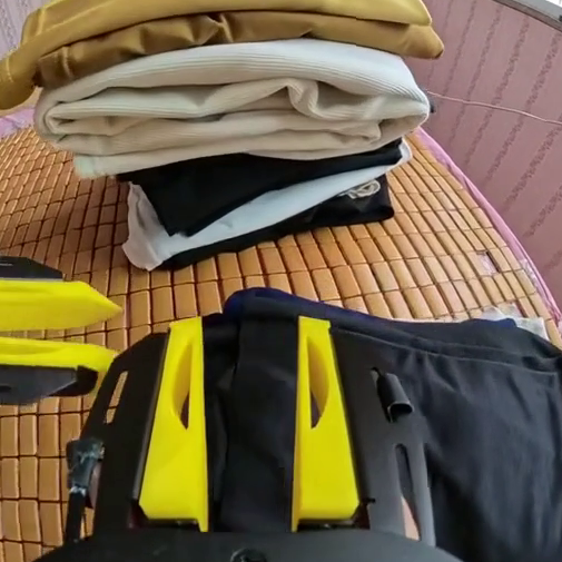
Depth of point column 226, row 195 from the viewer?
24.6cm
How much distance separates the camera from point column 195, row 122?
18.3cm
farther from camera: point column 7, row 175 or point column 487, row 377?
point column 7, row 175
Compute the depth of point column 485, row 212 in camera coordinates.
41.8cm
